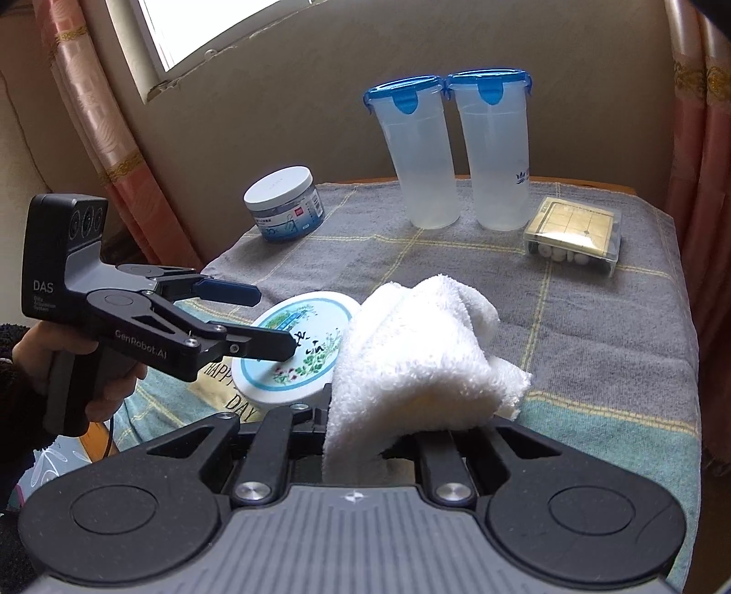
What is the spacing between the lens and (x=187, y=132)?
2.994 ft

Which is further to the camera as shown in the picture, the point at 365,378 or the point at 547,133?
the point at 547,133

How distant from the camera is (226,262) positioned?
46.6 cm

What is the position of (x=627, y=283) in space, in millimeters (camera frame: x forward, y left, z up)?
(230, -243, 27)

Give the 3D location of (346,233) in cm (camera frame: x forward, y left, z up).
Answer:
(42.7, 0.9, 10.3)

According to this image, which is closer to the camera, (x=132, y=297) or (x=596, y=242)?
(x=132, y=297)

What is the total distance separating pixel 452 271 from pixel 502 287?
5.3 centimetres

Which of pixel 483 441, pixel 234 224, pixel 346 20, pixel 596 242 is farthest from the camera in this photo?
pixel 234 224

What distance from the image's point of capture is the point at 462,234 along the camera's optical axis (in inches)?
13.80

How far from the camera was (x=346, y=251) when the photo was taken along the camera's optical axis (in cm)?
39.4

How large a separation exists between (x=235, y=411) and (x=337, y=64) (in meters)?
0.707

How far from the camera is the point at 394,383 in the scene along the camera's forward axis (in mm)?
83

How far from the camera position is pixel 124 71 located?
79.5 cm

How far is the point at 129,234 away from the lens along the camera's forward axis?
1.297 metres

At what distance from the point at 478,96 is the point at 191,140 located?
102.1 centimetres

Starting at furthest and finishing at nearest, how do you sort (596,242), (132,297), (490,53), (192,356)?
(490,53), (596,242), (132,297), (192,356)

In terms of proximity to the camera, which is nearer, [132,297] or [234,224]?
[132,297]

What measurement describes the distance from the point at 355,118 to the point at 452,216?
46.5 cm

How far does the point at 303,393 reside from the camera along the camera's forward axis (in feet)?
0.605

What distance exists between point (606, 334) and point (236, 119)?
0.972 meters

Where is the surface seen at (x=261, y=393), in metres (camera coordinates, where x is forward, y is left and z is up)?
(0.194, 0.055, -0.047)

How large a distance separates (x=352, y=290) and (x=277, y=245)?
18.4 cm

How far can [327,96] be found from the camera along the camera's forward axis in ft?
2.177
